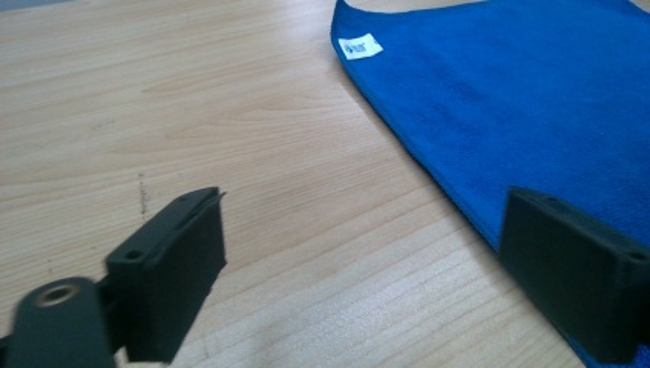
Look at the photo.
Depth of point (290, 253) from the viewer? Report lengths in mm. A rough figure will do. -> Around 158 mm.
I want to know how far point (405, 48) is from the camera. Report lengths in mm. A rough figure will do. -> 269 mm or so.
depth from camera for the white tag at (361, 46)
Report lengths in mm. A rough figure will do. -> I'd say 269 mm.
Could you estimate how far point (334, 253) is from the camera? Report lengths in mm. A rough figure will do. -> About 158 mm from the camera.
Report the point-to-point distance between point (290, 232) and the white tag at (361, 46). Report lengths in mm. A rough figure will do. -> Roughly 176 mm.
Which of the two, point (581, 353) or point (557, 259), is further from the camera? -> The farther one is point (581, 353).
